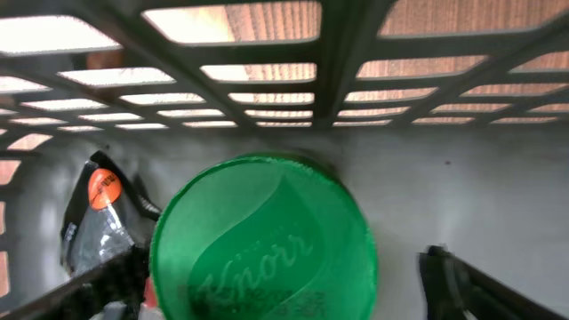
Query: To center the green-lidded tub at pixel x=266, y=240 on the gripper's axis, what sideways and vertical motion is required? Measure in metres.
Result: Aiming the tool tip at the green-lidded tub at pixel x=266, y=240 without moving forward requires 0.005 m left and 0.011 m up.
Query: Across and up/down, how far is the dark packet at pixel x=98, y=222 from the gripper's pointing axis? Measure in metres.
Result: The in-plane displacement from the gripper axis to the dark packet at pixel x=98, y=222 amounts to 0.099 m left and 0.024 m down.
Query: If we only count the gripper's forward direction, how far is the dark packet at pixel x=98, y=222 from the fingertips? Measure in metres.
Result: Depth-wise, along the approach, the dark packet at pixel x=98, y=222 lies in front of the fingers by 0.051 m.
